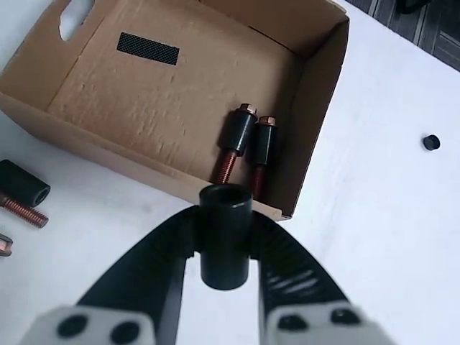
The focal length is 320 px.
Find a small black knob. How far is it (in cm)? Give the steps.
Pixel: (430, 142)
Edges: (422, 142), (440, 142)
Size in the image = 440 − 422 = 18 px
Actual size ≈ 1.8 cm
Depth = focal length × actual size / size in the image = 320 × 1.8 / 18 = 32.0 cm
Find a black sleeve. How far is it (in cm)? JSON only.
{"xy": [226, 251], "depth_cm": 12.5}
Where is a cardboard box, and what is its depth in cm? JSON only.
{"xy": [320, 100], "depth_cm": 25.5}
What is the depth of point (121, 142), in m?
0.253
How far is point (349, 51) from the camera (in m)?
0.343
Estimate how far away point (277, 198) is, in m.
0.244
